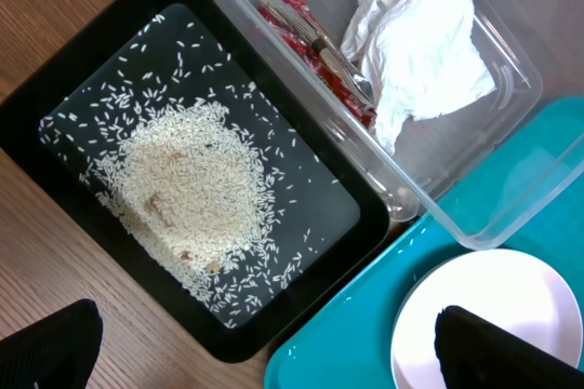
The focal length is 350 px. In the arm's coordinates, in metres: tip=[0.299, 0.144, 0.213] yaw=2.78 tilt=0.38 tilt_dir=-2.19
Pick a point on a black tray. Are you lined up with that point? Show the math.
Black tray: at (58, 79)
Where the gripper would land: (244, 212)
Offset right in the picture: about -0.145 m
Offset up in the picture: about 0.108 m
Picture right, in the arm's axes = (cos(yaw), sin(yaw)) = (cos(2.78), sin(2.78)) = (-0.935, 0.354)
Picture up, in the arm's axes = (-sin(yaw), cos(yaw)) = (-0.354, -0.935)
Move = offset right * picture right + offset up * picture up = -0.145 * (-0.935, 0.354) + 0.108 * (-0.354, -0.935) = (0.097, -0.152) m
Goal = tip + move = (0.299, 0.144) + (0.097, -0.152) = (0.396, -0.008) m
Length of the move = sqrt(0.097^2 + (-0.152)^2) = 0.180 m
Lined up (within 0.02 m)? 0.180 >= 0.02, so no
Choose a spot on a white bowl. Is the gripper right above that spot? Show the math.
White bowl: at (499, 282)
Where the gripper would land: (244, 212)
Offset right in the picture: about 0.243 m
Offset up in the picture: about -0.068 m
Picture right, in the arm's axes = (cos(yaw), sin(yaw)) = (cos(2.78), sin(2.78)) = (-0.935, 0.354)
Picture up, in the arm's axes = (-sin(yaw), cos(yaw)) = (-0.354, -0.935)
Move = offset right * picture right + offset up * picture up = 0.243 * (-0.935, 0.354) + (-0.068) * (-0.354, -0.935) = (-0.203, 0.150) m
Goal = tip + move = (0.299, 0.144) + (-0.203, 0.150) = (0.096, 0.294) m
Length of the move = sqrt((-0.203)^2 + 0.150^2) = 0.252 m
Lined up (within 0.02 m)? 0.252 >= 0.02, so no
